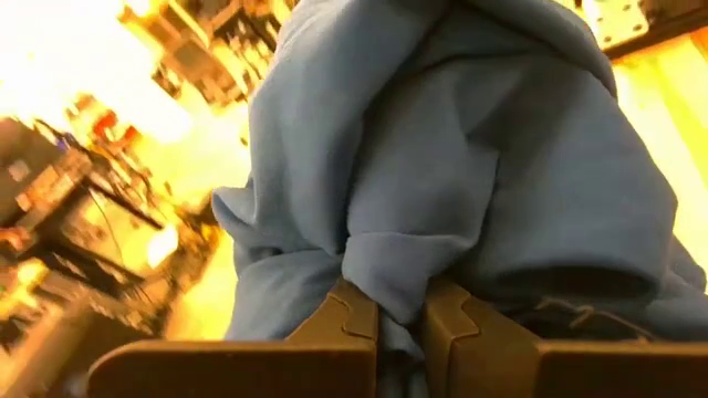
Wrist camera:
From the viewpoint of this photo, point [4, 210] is 7.3 feet away.
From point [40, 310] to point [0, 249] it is 1.7 feet.
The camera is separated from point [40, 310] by 6.6 feet.
